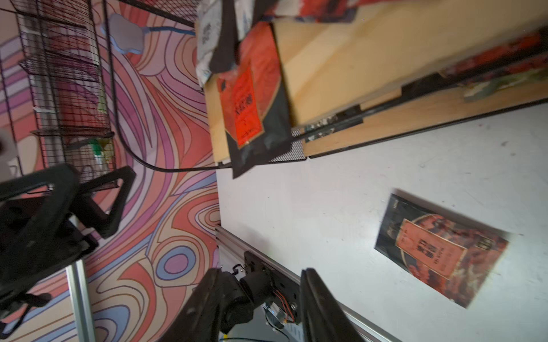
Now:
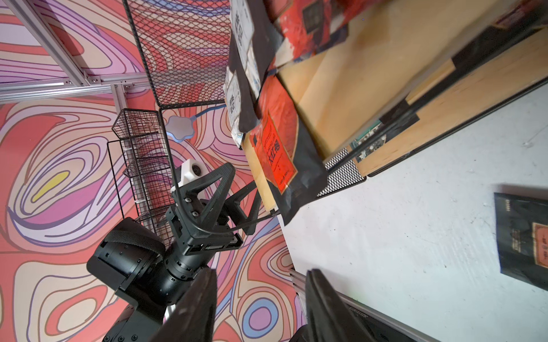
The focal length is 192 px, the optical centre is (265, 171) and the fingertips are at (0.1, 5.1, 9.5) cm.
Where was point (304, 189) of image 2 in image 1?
[264, 149]
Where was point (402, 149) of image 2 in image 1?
[342, 142]
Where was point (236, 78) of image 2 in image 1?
[221, 5]
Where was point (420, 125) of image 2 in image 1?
[362, 127]
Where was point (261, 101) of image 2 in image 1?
[244, 45]
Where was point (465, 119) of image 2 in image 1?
[394, 133]
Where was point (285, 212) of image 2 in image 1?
[237, 166]
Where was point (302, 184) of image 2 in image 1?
[264, 144]
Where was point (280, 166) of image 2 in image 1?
[246, 121]
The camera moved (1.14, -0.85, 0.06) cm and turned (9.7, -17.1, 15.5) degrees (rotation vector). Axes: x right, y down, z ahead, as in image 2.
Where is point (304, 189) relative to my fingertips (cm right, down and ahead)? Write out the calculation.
In image 1: (264, 149)
Lens distortion: small
Without the rotation = (264, 149) rotated by (-9.7, 17.1, -15.5) degrees = (321, 174)
Parallax in x = 321 - 304 = 17 px
Pixels from centre = 321 - 265 = 56 px
Depth = (focal length * move right - pixels from centre * move ahead) / parallax = (192 * 1.14 - 56 * 0.06) / 17 = (218.88 - 3.36) / 17 = 215.52 / 17 = 12.7 cm
Right of the camera = (x - centre x) * depth / focal length = (304 - 265) * 12.7 / 192 = 2.6 cm
Down from the camera = (y - centre y) * depth / focal length = (189 - 171) * 12.7 / 192 = 1.2 cm
From the fingertips = (right, down, depth) - fingertips = (2.6, 1.2, 12.7) - (0.1, 5.1, 9.5) = (2.5, -3.9, 3.2) cm
Is that point where the fingertips would close? no
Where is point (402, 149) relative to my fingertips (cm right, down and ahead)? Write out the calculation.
In image 1: (342, 142)
Lens distortion: small
Without the rotation = (342, 142) rotated by (-9.7, 17.1, -15.5) degrees = (408, 141)
Parallax in y = 141 - 149 = -8 px, too small to triangulate
Depth by eye: about 21.9 cm
Right of the camera: about 15.7 cm
Down from the camera: about -2.3 cm
From the fingertips = (right, down, depth) - fingertips = (15.7, -2.3, 21.9) - (0.1, 5.1, 9.5) = (15.6, -7.4, 12.4) cm
Is that point where the fingertips would close? no
